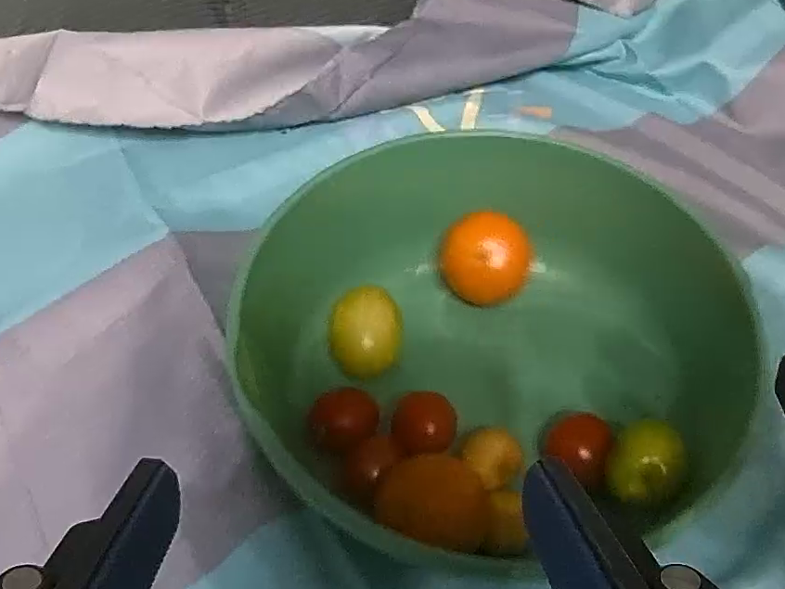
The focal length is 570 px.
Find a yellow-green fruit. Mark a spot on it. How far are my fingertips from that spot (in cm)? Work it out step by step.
Where the fingertips would meet: pixel (355, 463), depth ≈ 13.1 cm
Yellow-green fruit: pixel (366, 316), depth ≈ 25.2 cm
Forward = object depth − fingertip depth = 25.2 − 13.1 = 12.1 cm
Right of the fingertips ≈ 0.5 cm
Down from the fingertips ≈ -3.4 cm
Straight-line distance = √(forward² + right² + down²) = √(12.1² + 0.5² + (-3.4)²) = 12.6 cm
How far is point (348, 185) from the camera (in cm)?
24.8
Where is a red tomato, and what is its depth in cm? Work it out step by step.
Position in the image: (346, 413)
Edge pixels: (312, 437), (371, 398)
Apparent span = √((371 − 312)² + (437 − 398)²) = 71 px
Real span ≈ 3.0 cm
Distance = focal length × real span / apparent span = 570 × 3.0 / 71 = 24.1 cm
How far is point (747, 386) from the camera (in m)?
0.177
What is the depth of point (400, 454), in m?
0.224
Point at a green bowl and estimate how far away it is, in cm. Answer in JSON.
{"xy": [635, 316], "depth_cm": 26.1}
